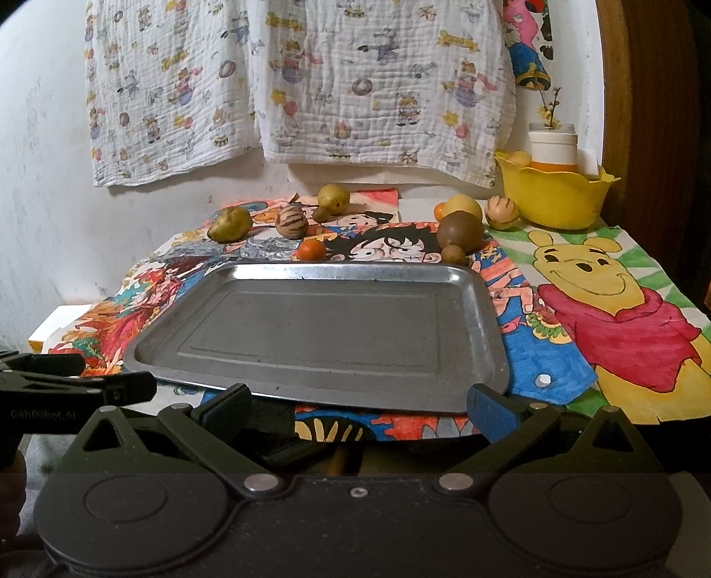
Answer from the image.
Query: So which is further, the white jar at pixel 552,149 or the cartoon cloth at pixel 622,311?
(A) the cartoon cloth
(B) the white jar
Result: B
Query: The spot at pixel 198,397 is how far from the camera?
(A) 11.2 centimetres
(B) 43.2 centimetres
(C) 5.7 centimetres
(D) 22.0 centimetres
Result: D
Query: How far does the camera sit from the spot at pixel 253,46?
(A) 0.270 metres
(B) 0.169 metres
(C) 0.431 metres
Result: C
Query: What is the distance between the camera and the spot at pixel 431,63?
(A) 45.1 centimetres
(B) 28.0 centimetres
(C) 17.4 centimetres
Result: A
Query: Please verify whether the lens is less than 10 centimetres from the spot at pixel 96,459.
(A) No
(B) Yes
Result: B
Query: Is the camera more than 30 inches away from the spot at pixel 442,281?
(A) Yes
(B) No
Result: B
